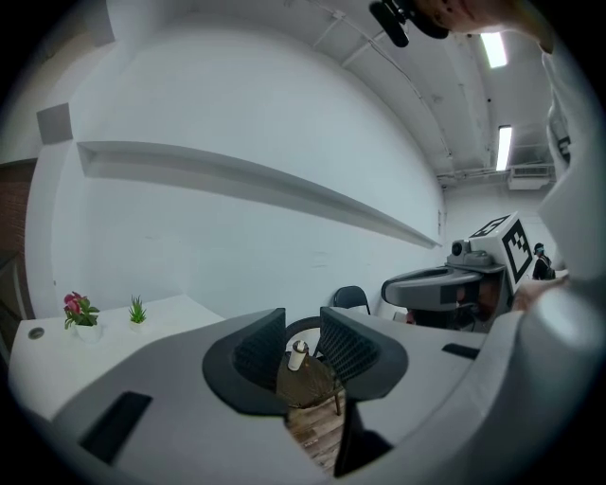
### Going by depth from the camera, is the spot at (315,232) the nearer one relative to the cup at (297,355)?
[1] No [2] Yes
[1] No

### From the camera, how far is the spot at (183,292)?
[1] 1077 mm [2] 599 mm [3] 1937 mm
[2] 599 mm

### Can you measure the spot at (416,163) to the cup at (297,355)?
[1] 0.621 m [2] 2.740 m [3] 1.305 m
[2] 2.740 m

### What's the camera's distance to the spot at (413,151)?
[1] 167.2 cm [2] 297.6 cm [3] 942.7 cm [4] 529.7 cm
[1] 167.2 cm

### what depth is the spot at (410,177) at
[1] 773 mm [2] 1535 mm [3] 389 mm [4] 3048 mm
[2] 1535 mm

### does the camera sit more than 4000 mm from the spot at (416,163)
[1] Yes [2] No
[2] No

